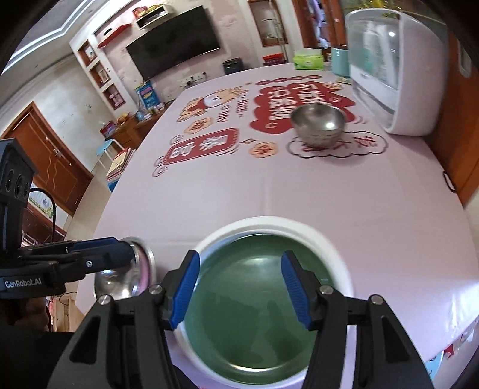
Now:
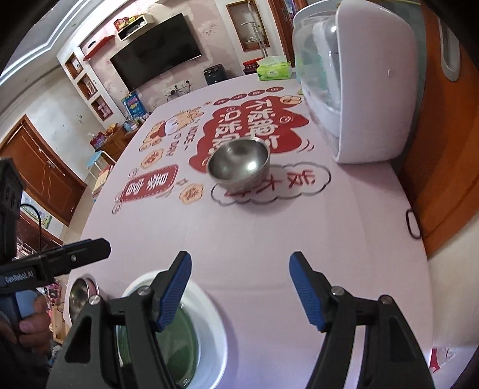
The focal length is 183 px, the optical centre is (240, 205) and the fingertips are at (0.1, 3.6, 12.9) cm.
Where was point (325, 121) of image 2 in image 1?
[383, 100]
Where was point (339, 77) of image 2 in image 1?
[399, 67]
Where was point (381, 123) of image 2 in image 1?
[422, 105]
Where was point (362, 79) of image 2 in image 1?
[413, 72]
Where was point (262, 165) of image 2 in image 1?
[339, 124]
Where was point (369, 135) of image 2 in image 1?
[414, 113]
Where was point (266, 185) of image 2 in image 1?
[339, 144]
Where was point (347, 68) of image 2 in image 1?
[406, 62]
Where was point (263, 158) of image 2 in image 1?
[340, 120]
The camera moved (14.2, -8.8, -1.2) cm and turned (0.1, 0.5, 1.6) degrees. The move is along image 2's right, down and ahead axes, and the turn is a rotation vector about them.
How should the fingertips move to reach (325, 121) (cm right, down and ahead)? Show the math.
Match in image 1: (383, 100)
Lens distortion: too large to triangulate
Estimated depth ≈ 24.8 cm
Right of the camera ≈ 13.6 cm
Down from the camera ≈ -13.5 cm
Offset = (right, down, depth) − fingertips = (13.6, -13.5, 24.8) − (0.1, 3.6, 12.9) = (13.5, -17.1, 11.9) cm
Between the fingers? no
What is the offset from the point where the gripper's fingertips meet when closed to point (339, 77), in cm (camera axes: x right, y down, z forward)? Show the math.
Match in image 1: (399, 67)
Lens distortion: too large to triangulate
Estimated depth ≈ 16.8 cm
Right of the camera ≈ 13.0 cm
Down from the camera ≈ -16.8 cm
Offset = (right, down, depth) − fingertips = (13.0, -16.8, 16.8) − (0.1, 3.6, 12.9) = (12.9, -20.4, 3.9) cm
Between the fingers? no
